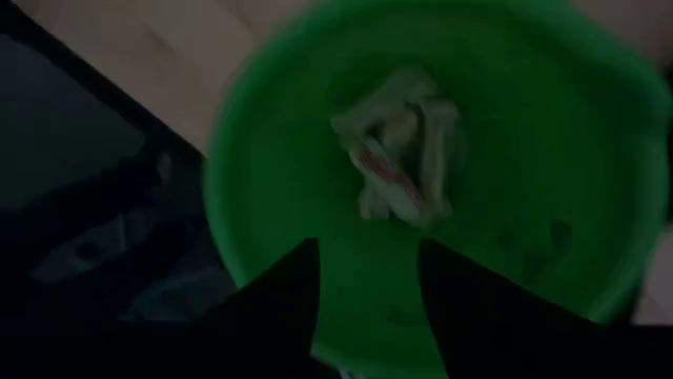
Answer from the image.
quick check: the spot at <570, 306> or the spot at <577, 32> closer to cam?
the spot at <577, 32>

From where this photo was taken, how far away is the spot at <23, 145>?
308 mm

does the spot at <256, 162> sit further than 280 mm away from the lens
no

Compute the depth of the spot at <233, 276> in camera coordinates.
151 mm

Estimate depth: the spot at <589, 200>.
133 mm

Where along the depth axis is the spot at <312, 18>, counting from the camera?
109 mm

